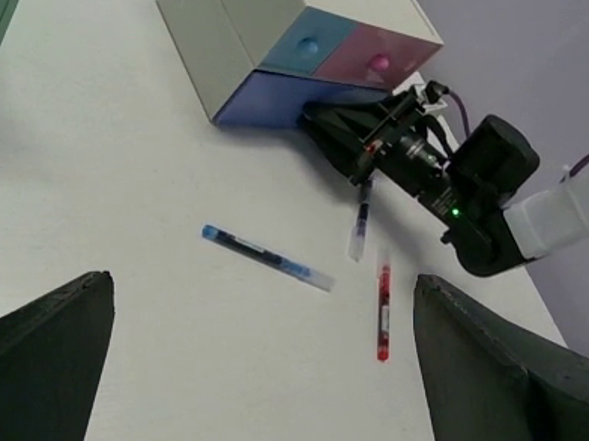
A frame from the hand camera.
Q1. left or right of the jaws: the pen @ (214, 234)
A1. Left

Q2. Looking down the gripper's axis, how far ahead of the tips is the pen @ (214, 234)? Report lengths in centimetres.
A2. 23.5 cm

